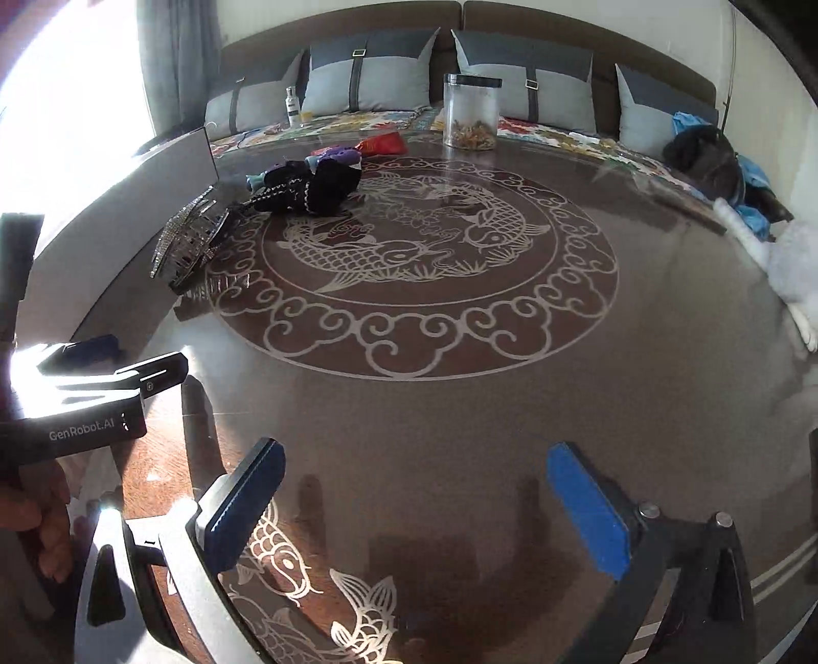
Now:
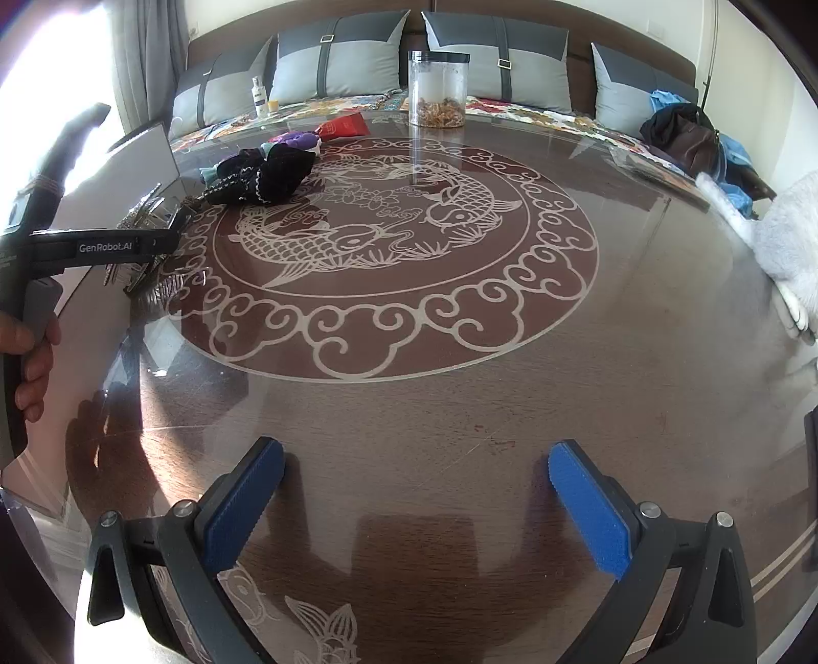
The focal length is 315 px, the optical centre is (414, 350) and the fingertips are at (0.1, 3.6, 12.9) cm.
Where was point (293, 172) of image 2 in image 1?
[341, 187]
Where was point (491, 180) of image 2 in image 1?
[522, 204]
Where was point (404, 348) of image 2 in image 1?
[448, 352]
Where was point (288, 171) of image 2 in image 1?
[336, 186]
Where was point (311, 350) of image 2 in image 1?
[364, 351]
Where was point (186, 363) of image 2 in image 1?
[238, 356]
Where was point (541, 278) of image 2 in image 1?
[567, 297]
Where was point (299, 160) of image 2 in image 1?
[347, 175]
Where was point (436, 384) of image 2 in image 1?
[475, 385]
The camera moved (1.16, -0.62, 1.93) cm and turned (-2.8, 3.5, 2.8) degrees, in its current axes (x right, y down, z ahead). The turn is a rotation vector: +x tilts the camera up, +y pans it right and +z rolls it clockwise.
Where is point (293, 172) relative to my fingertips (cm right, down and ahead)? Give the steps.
In image 1: (341, 187)
Lens distortion: too large to triangulate
Depth ≈ 20.5 cm
Right of the camera ≈ -9.5 cm
Down from the camera ≈ -13.9 cm
From the fingertips = (right, down, depth) - fingertips = (-9.5, -13.9, 20.5) - (0.1, 3.6, 12.9) = (-9.6, -17.5, 7.6) cm
Between the fingers? no
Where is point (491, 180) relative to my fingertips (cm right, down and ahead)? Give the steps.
In image 1: (522, 204)
Lens distortion: too large to triangulate
Depth ≈ 24.7 cm
Right of the camera ≈ 6.9 cm
Down from the camera ≈ -15.2 cm
From the fingertips = (right, down, depth) - fingertips = (6.9, -15.2, 24.7) - (0.1, 3.6, 12.9) = (6.8, -18.8, 11.8) cm
Between the fingers? no
